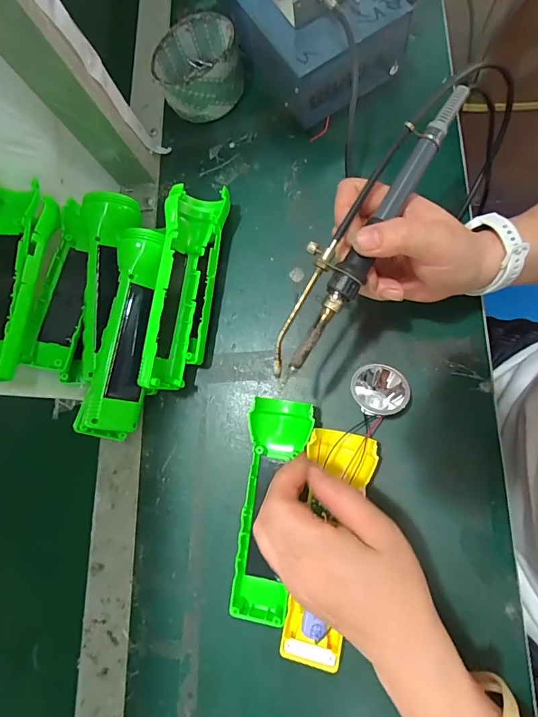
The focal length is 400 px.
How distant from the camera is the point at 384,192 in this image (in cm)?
25.6

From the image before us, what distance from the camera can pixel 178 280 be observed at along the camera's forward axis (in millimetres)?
352

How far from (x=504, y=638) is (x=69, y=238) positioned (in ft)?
1.557

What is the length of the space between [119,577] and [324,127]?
0.454 meters

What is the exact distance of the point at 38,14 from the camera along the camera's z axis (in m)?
0.249

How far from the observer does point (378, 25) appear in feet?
1.047

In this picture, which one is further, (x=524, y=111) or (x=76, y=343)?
(x=524, y=111)

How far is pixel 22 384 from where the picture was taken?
35.0 centimetres

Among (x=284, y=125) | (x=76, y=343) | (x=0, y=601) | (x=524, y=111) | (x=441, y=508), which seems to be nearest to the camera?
(x=441, y=508)

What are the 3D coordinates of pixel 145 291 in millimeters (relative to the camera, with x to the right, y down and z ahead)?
(-103, -56, 333)

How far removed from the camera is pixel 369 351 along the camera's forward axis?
346mm

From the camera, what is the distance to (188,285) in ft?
1.151

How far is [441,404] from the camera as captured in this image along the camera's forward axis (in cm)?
32.8

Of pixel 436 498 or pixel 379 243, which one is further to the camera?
pixel 436 498

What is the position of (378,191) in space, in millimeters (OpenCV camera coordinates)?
(71, -110, 257)

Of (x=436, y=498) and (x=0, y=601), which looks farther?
(x=0, y=601)

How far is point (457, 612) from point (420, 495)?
8.1cm

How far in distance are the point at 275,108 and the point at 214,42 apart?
10.2 centimetres

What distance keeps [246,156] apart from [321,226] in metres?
0.110

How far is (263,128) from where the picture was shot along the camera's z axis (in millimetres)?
398

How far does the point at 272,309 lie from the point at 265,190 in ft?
0.403

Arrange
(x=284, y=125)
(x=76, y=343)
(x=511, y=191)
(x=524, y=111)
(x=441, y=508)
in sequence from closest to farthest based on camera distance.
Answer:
(x=441, y=508) → (x=76, y=343) → (x=284, y=125) → (x=524, y=111) → (x=511, y=191)

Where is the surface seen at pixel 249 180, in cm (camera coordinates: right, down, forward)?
(-2.0, -17.9, 39.4)
